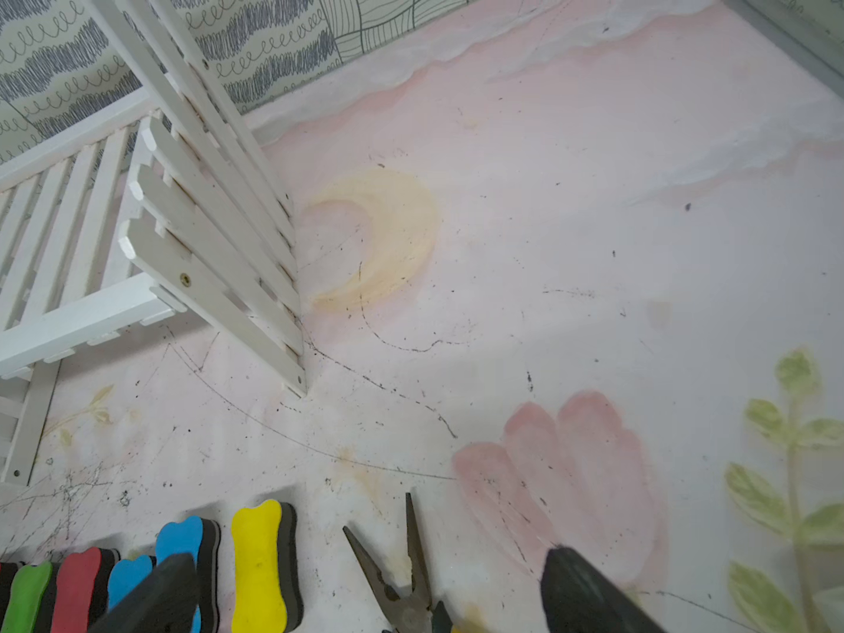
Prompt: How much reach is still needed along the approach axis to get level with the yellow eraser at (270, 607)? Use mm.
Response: 78

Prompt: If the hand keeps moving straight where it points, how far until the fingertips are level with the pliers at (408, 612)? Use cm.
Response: 6.8

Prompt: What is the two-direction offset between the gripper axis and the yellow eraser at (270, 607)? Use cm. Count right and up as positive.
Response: [-5.5, -14.0]

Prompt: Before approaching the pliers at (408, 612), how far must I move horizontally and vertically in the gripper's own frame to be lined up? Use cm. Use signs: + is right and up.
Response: [+2.2, -12.7]

